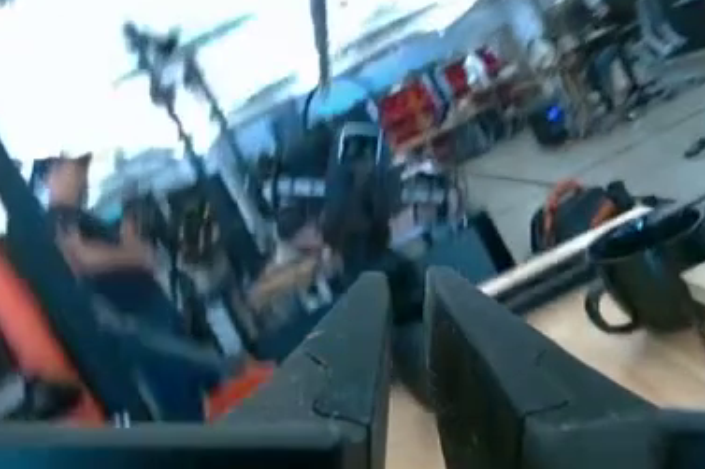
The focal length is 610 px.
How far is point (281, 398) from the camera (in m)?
0.063
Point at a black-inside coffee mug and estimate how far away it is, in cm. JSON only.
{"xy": [640, 255], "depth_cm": 52.7}
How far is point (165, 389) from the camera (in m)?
0.801
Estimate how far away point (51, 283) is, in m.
0.762
